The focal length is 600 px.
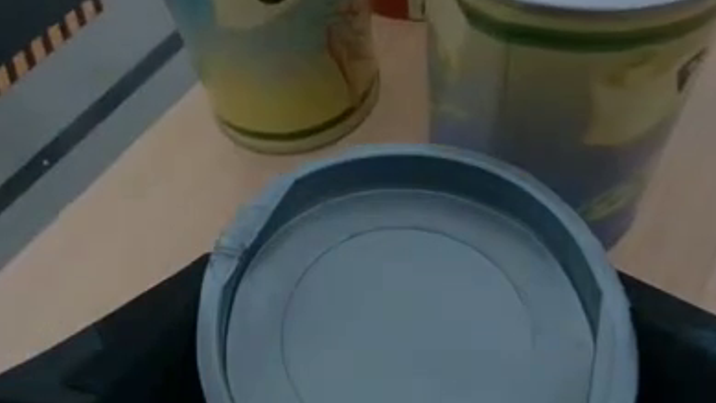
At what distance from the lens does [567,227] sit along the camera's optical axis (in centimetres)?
9.3

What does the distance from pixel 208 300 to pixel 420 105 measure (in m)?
0.157

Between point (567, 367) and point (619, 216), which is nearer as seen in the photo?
point (567, 367)

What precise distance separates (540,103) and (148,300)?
0.086 meters

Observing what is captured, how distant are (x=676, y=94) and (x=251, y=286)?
0.324ft

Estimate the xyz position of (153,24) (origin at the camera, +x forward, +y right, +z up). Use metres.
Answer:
(1.651, -0.572, 0.495)

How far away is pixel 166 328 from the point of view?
7.5 centimetres

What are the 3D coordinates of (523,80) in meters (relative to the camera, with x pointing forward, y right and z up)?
(0.120, 0.034, 0.025)

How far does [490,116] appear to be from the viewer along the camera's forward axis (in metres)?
0.136

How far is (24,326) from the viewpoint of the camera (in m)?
0.191

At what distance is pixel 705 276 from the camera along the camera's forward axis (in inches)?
6.94

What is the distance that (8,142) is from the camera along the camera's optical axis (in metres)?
1.455

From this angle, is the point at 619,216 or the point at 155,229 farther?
the point at 155,229

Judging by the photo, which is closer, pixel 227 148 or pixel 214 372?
pixel 214 372

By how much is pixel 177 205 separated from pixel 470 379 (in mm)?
151

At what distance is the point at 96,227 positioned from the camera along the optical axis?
21.1 centimetres

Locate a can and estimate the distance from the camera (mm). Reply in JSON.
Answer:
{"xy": [420, 332], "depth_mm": 91}

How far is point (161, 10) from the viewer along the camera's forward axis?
5.511 ft
